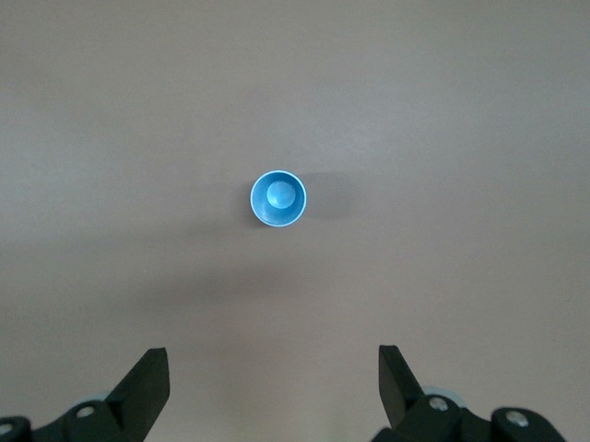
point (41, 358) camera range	645 mm
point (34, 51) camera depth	568 mm
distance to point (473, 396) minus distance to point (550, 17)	96 mm
